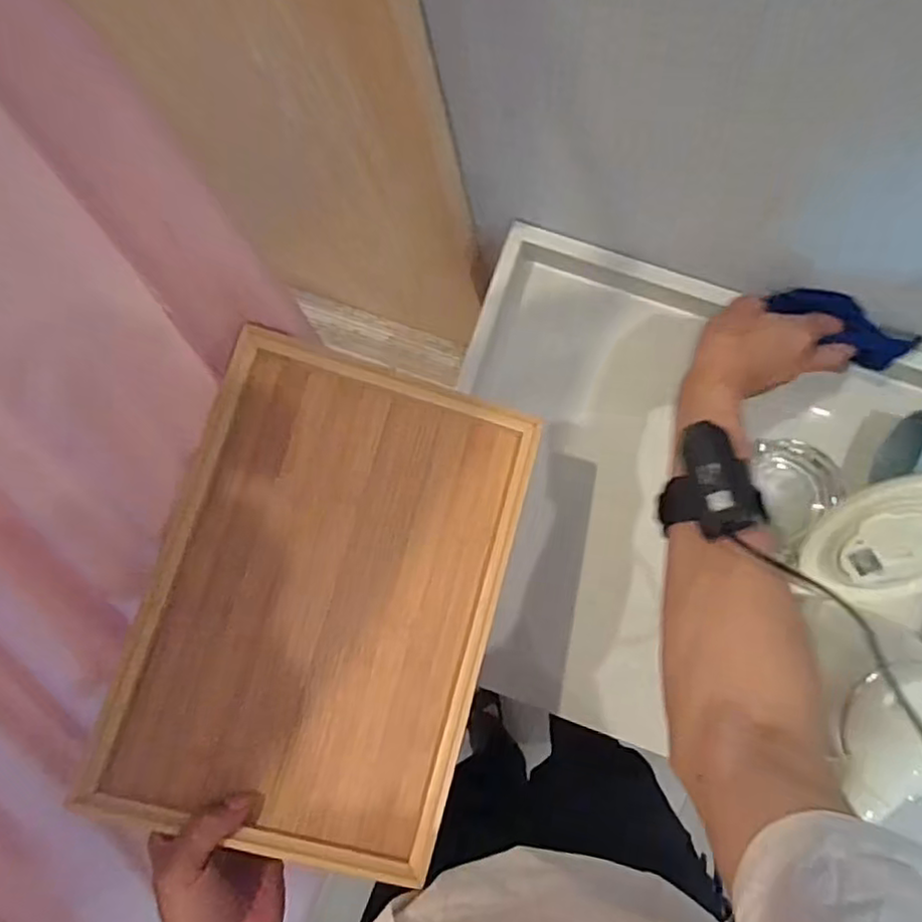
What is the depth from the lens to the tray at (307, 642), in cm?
45.5
